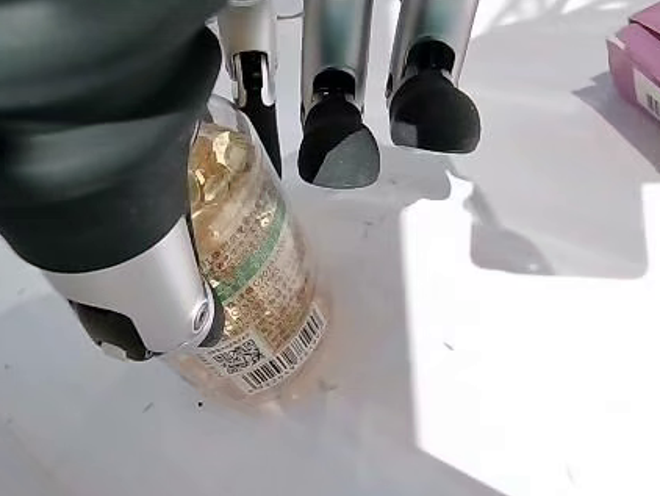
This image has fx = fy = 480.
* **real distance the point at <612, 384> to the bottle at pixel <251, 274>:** 89 mm
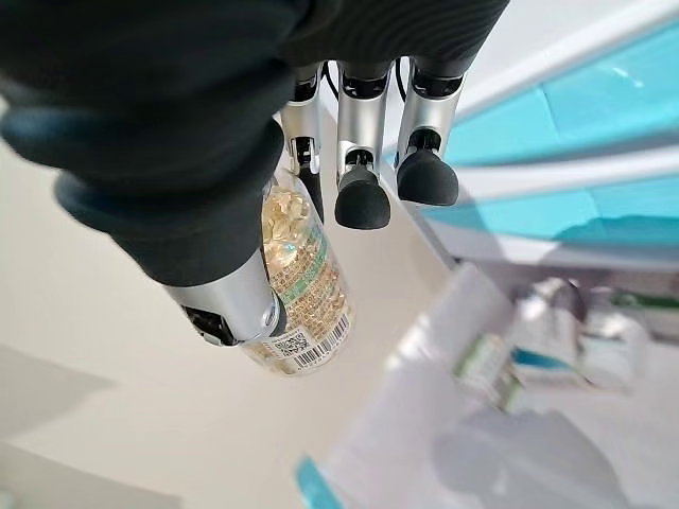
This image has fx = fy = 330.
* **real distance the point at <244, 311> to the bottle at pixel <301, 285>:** 32 mm
